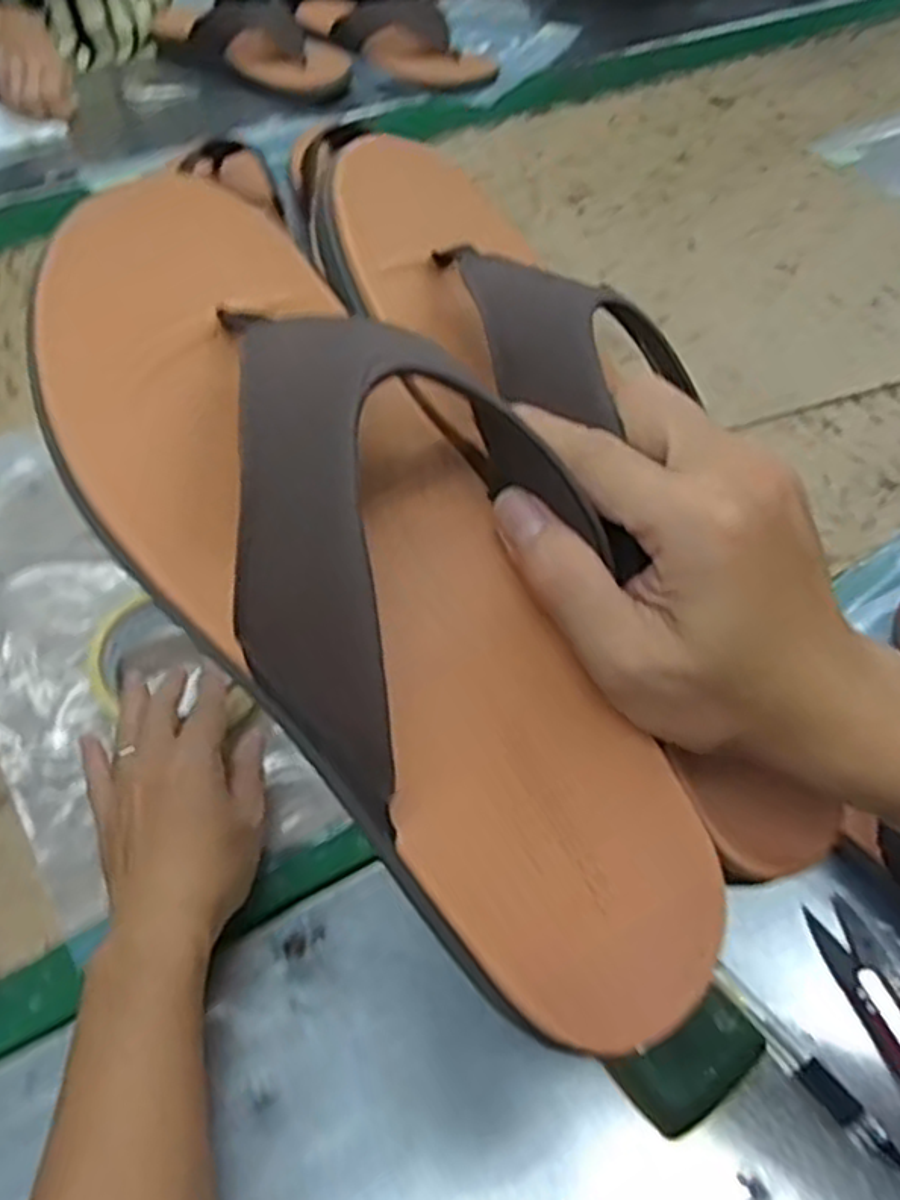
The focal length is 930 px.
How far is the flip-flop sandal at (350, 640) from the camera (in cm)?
25.2
